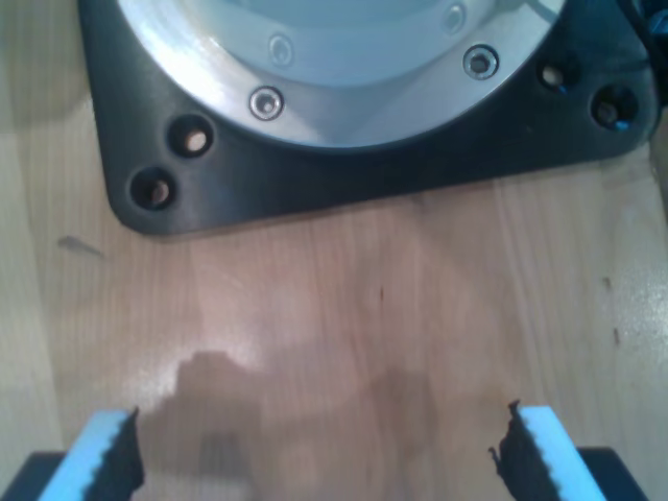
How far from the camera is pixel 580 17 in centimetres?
15.1

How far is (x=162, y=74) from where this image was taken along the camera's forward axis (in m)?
0.169

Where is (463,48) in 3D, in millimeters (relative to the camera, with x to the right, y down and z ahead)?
(24, -39, 120)

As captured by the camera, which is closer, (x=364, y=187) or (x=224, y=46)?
(x=224, y=46)

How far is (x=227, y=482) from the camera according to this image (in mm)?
172

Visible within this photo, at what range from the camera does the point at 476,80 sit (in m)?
0.147

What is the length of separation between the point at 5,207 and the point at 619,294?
0.549ft

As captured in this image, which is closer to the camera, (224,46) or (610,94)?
(224,46)

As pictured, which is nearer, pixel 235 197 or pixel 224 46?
pixel 224 46

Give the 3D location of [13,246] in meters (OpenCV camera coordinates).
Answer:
(-0.088, -0.002, 0.176)

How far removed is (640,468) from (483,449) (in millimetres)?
41

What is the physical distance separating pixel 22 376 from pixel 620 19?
186 millimetres

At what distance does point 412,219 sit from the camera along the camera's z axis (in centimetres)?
17.2

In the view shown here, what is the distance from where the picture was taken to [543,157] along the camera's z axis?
168 millimetres

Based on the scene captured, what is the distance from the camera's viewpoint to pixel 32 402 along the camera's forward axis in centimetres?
17.4

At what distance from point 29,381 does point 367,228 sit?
0.331 ft

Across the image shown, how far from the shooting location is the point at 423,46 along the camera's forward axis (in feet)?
0.365

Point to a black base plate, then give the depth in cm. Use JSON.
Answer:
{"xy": [313, 179], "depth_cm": 16.9}
